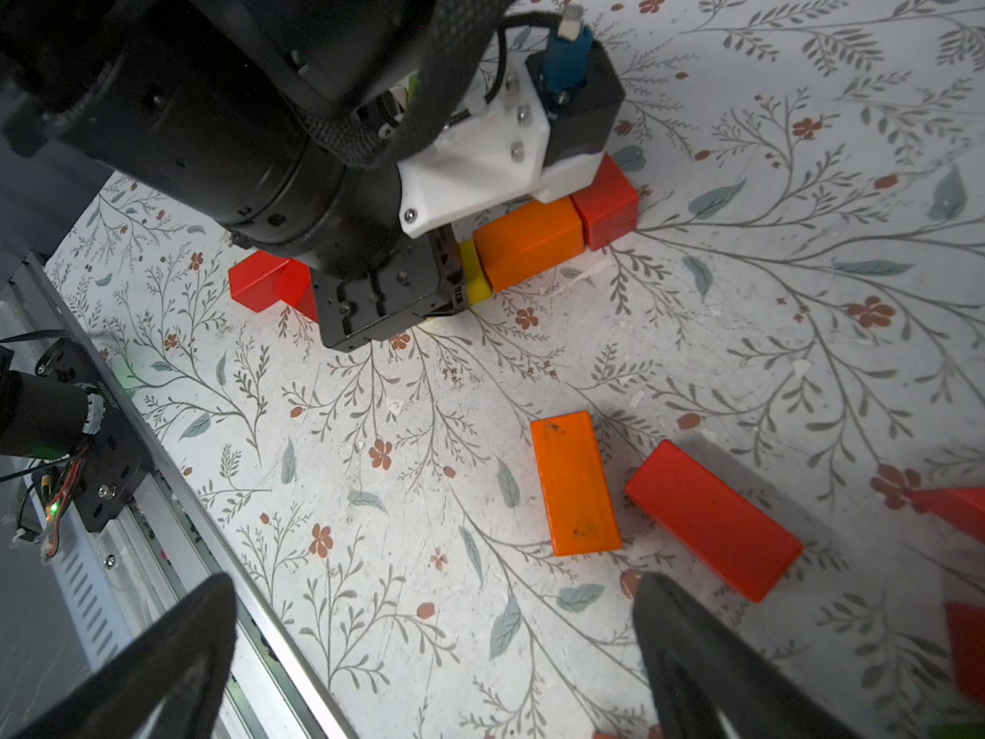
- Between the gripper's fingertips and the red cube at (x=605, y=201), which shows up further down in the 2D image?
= the gripper's fingertips
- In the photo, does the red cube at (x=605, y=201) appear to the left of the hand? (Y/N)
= N
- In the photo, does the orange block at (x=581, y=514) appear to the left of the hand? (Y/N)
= N
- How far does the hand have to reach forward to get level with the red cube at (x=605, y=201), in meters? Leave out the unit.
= 0.183
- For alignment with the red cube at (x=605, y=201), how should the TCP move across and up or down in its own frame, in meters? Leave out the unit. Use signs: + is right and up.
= [0.090, 0.059]
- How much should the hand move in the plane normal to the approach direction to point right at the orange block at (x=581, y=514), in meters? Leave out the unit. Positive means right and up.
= [0.063, -0.055]
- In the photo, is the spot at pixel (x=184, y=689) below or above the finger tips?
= below
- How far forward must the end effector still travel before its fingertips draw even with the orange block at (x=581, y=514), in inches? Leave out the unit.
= 3.1
